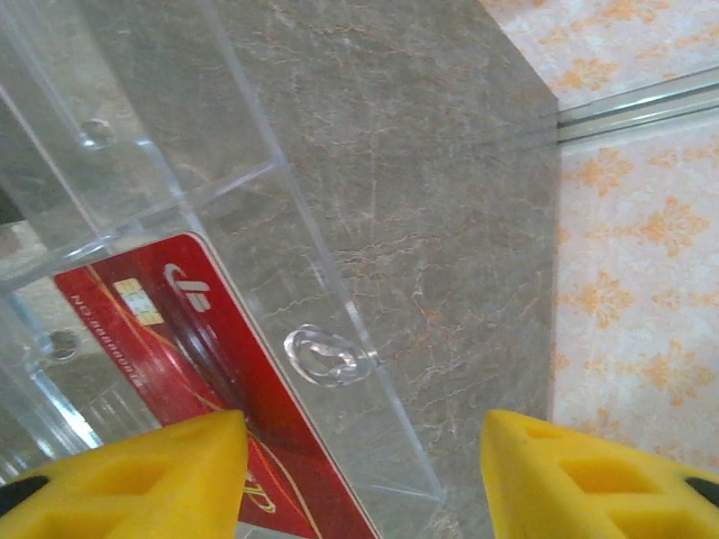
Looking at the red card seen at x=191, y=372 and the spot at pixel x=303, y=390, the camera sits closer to the red card seen at x=191, y=372.
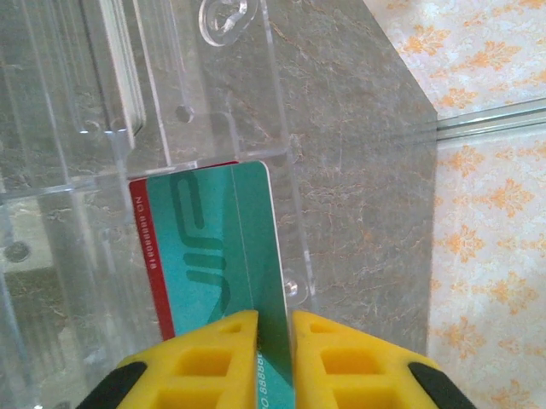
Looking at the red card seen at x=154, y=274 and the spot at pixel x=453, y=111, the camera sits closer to the red card seen at x=154, y=274.
